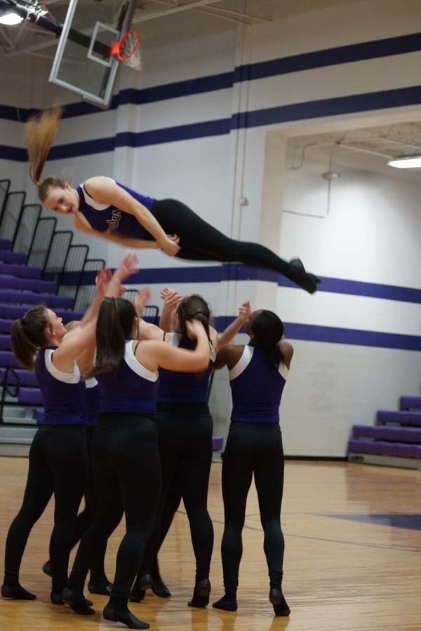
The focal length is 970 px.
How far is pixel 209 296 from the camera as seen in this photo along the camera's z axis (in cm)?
1636

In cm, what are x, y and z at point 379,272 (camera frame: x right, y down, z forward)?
(316, -81, 1827)

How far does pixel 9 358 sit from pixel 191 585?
30.9 feet

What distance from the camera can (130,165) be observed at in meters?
17.7

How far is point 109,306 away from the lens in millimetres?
5043

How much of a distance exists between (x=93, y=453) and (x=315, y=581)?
2360mm

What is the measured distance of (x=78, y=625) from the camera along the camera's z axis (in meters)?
5.00

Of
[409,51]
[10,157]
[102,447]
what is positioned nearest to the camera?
[102,447]

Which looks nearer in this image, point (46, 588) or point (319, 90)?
point (46, 588)

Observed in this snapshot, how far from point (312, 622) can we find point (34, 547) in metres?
2.67

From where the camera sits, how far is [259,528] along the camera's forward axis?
359 inches

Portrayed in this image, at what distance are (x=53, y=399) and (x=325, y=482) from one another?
8.78 m

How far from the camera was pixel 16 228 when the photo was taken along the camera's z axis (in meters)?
19.2

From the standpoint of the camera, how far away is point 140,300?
5.48m

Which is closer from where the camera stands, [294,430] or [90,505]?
[90,505]

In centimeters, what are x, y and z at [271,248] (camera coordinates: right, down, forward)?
(94, -104, 1511)

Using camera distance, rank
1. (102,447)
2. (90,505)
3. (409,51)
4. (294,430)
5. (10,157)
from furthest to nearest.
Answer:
(10,157)
(294,430)
(409,51)
(90,505)
(102,447)

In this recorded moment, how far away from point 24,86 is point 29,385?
7525 millimetres

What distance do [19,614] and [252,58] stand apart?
12120mm

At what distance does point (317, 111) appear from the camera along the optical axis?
14.6 m

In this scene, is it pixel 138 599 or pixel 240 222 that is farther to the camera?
pixel 240 222

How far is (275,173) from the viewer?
1547cm

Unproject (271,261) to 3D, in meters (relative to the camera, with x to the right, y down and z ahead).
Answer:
(0.35, -0.31, 5.57)
